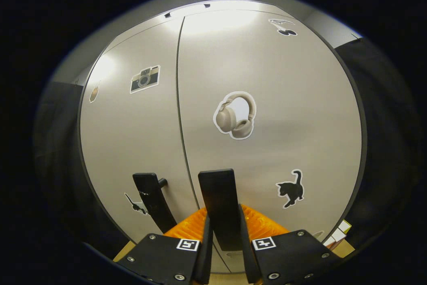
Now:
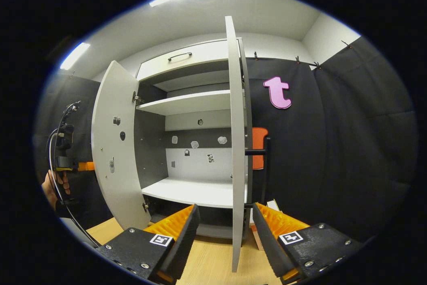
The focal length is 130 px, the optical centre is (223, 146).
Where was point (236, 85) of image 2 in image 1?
moved
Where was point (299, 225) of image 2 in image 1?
on the gripper
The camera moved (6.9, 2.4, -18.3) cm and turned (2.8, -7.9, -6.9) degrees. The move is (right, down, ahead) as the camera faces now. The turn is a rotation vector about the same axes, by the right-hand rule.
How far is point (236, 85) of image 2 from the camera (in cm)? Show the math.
Same point in image 1: it moved, so can't triangulate
Depth: about 14.4 cm
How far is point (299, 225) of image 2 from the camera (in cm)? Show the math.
Same point in image 1: it moves with the camera, so can't triangulate
Depth: about 7.5 cm
